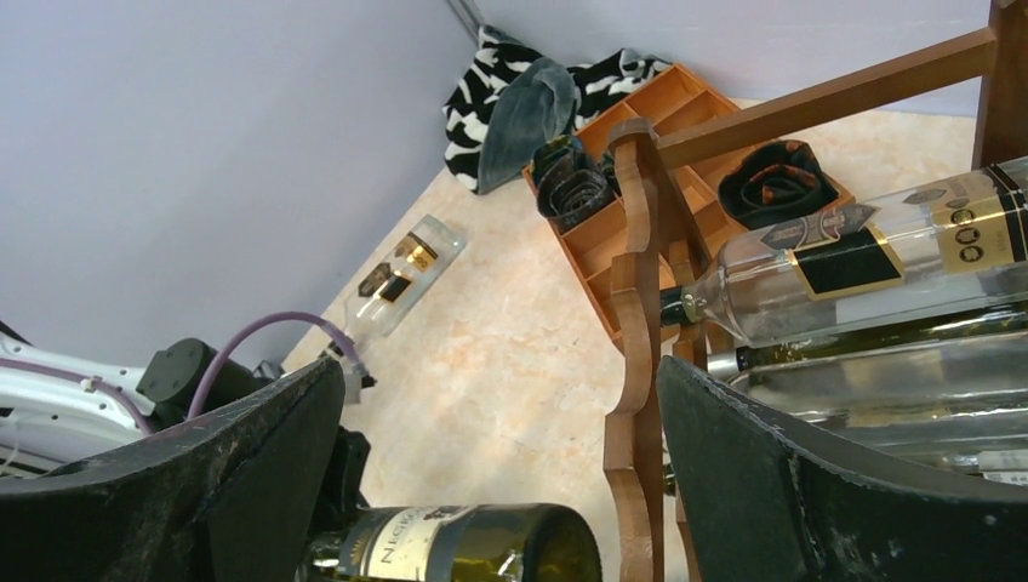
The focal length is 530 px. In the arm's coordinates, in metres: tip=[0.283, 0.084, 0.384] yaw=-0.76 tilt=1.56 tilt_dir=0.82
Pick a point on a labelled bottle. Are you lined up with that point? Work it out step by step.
Labelled bottle: pixel (908, 255)
Going straight down, the gripper lands at: (640, 494)
Offset right in the picture ≈ 0.155 m
Offset up in the picture ≈ 0.121 m
Picture right, in the arm's axes = (cos(yaw), sin(yaw)) = (cos(-0.76), sin(-0.76)) = (0.725, -0.689)
Picture up, in the arm's axes = (-sin(yaw), cos(yaw)) = (0.689, 0.725)
Move = offset right × picture right + offset up × picture up = 0.155 × (0.725, -0.689) + 0.121 × (0.689, 0.725) = (0.196, -0.019) m
New position = tip + move = (0.283, 0.084) + (0.196, -0.019) = (0.479, 0.065) m
Distance to move = √(0.196² + (-0.019)²) = 0.197 m
Lined up (within 0.02 m)? 0.197 ≥ 0.02, so no
